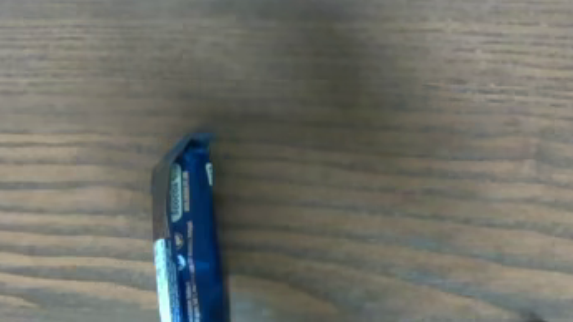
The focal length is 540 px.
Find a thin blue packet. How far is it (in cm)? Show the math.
Position in the image: (191, 284)
Endpoints: (160, 305), (226, 298)
Size in the image = √((226 - 160)² + (305 - 298)²) = 66 px
Physical size ≈ 2.7 cm
Depth = focal length · physical size / size in the image = 540 · 2.7 / 66 = 22.1 cm
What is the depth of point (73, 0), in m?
0.279
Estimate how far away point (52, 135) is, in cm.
26.0
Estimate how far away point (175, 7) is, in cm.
27.6
